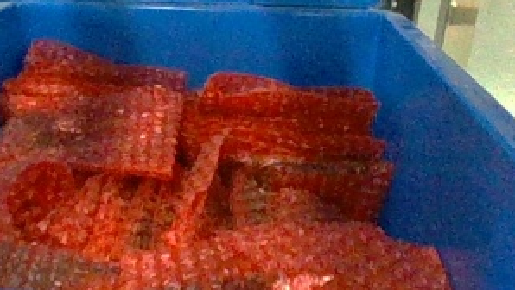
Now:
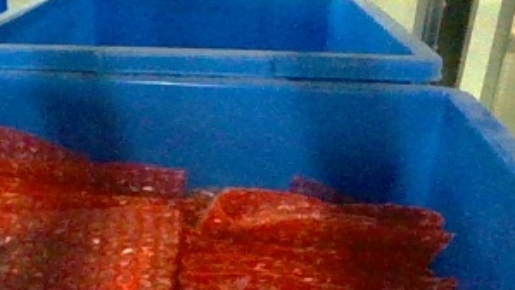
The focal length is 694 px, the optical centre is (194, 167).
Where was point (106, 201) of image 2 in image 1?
[126, 88]
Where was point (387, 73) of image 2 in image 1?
[339, 1]
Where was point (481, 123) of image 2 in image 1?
[408, 33]
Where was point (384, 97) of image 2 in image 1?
[337, 19]
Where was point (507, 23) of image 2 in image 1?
out of view
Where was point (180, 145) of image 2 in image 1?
[181, 59]
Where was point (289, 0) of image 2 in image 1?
out of view
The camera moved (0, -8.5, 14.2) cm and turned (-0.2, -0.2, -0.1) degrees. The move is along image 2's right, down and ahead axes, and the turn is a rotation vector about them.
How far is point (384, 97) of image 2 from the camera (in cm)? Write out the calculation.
Match in image 1: (337, 19)
Lens distortion: small
Corrected for the turn = (337, 19) rotated by (0.2, 0.2, 0.1) degrees = (340, 17)
Disparity in y = 17 - 97 = -80 px
Pixels from centre = 17 - 167 = -150 px
Depth = (focal length * move down - pixels from centre * move ahead) / disparity = (694 * (-8.5) - (-150) * 14.2) / (-80) = (-5899 - (-2130)) / (-80) = -3769 / (-80) = 47.1 cm
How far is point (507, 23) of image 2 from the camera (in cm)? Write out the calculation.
Match in image 1: out of view, so can't triangulate
Depth by eye ≈ 71.5 cm
